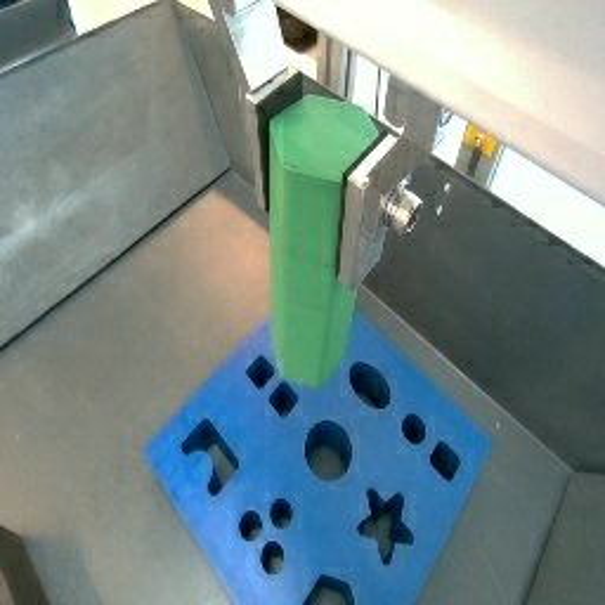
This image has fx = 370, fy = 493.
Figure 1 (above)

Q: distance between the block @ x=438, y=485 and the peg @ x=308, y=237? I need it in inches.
10.6 inches

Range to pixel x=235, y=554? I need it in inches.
11.7 inches

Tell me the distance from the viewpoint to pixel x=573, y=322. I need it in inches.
12.4 inches

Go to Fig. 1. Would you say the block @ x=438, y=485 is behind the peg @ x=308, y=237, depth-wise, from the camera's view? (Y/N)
Y

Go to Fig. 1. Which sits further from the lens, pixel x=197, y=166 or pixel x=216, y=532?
pixel x=197, y=166

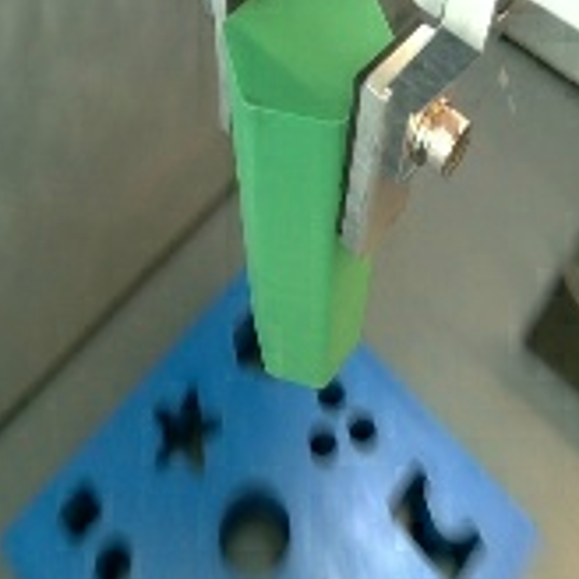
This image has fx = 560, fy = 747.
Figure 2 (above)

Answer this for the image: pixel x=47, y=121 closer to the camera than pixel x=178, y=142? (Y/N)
Y

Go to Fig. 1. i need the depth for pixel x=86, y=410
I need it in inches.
16.0 inches

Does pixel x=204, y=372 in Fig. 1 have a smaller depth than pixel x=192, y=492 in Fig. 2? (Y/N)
N

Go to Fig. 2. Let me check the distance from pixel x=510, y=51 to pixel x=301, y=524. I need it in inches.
17.8 inches

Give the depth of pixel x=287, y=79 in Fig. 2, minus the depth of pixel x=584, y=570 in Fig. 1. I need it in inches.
-6.9 inches

